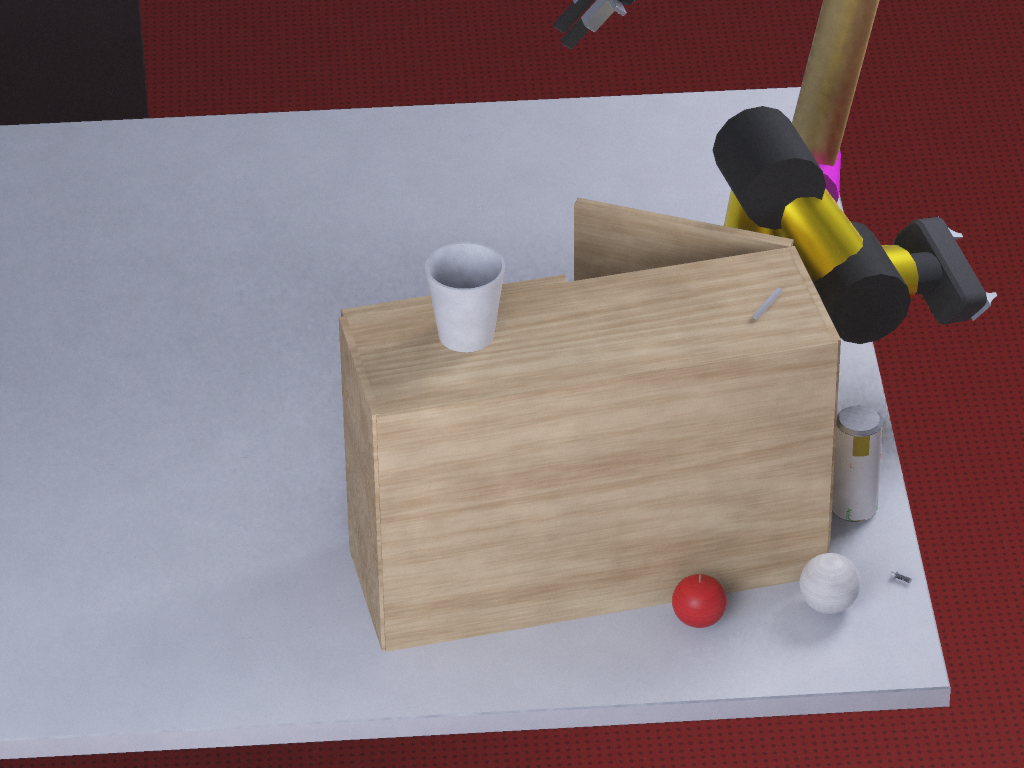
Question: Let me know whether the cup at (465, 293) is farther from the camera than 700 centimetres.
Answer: nope

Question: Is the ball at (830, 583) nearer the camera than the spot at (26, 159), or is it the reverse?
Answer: ball at (830, 583)

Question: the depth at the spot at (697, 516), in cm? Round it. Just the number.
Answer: 438

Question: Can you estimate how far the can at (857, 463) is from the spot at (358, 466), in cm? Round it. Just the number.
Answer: 57

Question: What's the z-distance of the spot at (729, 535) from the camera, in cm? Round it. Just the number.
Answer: 440

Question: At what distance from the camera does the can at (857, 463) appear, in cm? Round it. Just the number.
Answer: 449

